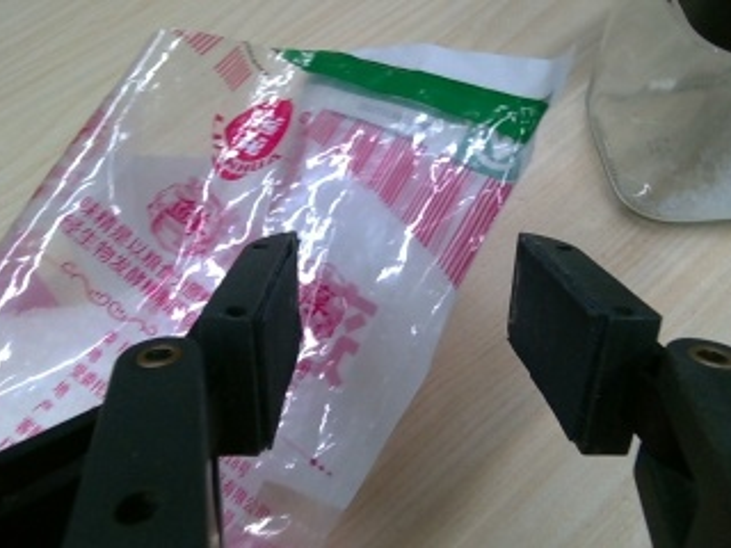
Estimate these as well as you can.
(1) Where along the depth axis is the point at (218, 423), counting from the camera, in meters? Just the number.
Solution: 0.073
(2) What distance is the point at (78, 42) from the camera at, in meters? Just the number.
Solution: 0.262
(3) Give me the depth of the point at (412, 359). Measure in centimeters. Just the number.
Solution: 11.4
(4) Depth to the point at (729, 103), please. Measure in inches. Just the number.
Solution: 7.3
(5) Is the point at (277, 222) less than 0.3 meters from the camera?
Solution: yes
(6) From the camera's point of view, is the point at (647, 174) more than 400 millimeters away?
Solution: no
